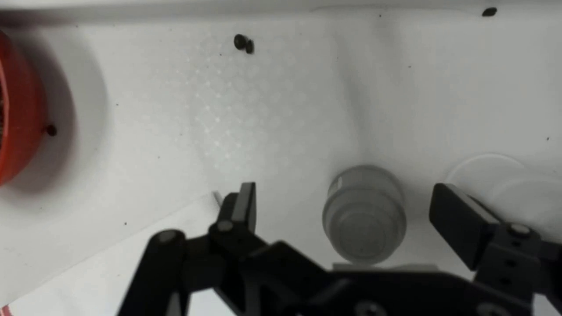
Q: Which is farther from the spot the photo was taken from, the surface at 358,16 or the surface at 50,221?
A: surface at 50,221
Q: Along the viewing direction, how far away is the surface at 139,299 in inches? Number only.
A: 3.3
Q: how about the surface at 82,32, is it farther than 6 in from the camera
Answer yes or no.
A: yes
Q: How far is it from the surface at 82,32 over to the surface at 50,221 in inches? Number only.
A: 6.5
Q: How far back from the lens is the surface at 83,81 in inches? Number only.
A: 10.1
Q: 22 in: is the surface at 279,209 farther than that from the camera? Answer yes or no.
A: no
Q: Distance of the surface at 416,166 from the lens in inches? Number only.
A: 7.7
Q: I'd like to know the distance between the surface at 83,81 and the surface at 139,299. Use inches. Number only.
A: 9.2
